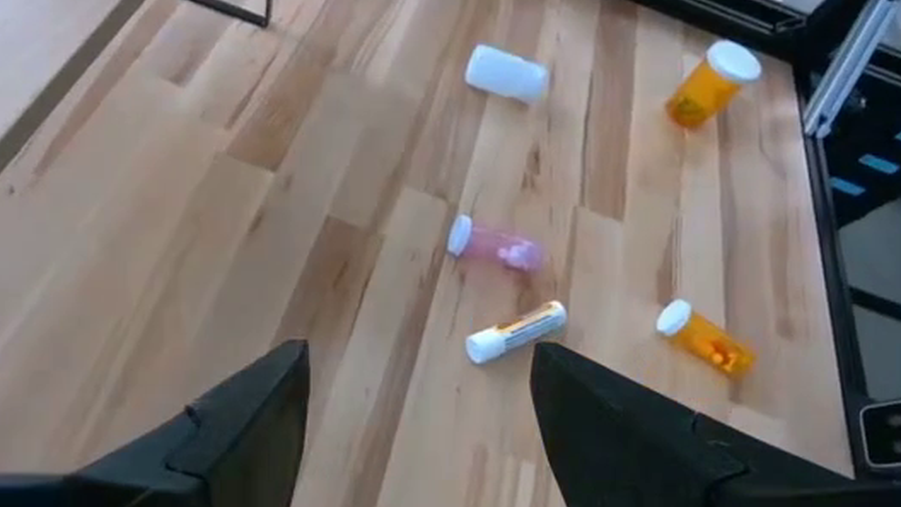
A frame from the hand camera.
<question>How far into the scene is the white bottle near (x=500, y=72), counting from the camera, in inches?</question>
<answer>roughly 18.1 inches</answer>
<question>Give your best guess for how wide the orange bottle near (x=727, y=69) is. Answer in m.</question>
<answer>roughly 0.040 meters</answer>
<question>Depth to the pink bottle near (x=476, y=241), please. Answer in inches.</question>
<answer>roughly 15.5 inches</answer>
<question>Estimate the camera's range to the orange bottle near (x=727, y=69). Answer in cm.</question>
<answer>roughly 45.7 centimeters</answer>
